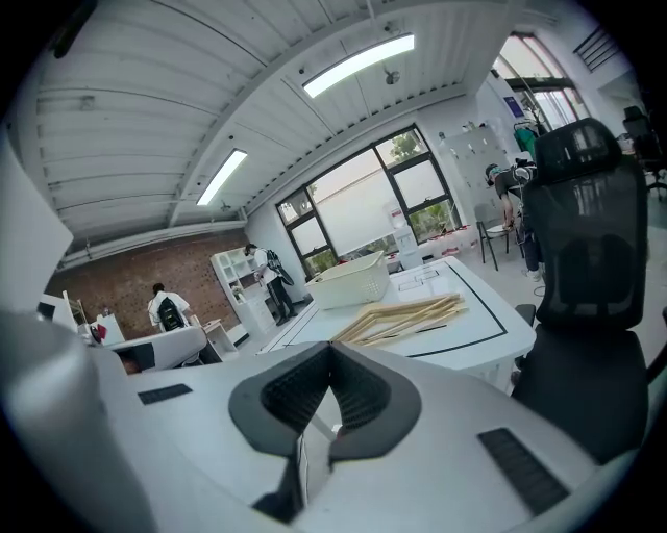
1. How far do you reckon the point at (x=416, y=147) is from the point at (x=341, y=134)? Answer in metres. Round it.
Estimated: 1.4 meters.
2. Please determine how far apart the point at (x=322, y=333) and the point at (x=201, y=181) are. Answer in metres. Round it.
approx 3.0 meters
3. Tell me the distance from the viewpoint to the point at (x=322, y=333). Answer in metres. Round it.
Approximately 0.5 meters.
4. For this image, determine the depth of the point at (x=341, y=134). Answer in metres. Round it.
I'd say 2.4 meters.
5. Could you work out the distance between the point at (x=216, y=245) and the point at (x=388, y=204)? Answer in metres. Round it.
About 3.8 meters, straight-line.
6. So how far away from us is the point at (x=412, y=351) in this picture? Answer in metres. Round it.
Looks like 0.3 meters.
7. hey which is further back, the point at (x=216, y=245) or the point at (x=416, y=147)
The point at (x=216, y=245) lies farther out.
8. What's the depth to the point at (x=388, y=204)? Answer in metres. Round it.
About 2.4 meters from the camera.
